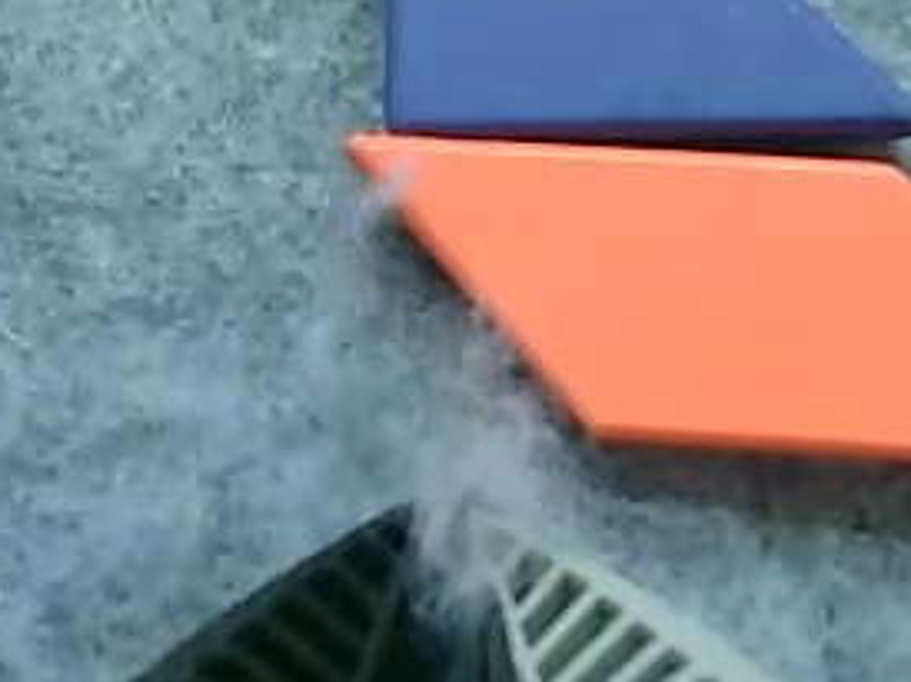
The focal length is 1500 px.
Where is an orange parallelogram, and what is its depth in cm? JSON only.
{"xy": [759, 311], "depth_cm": 12.5}
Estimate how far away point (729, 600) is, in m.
0.13
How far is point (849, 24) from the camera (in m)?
0.14
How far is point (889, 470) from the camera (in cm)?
13.2
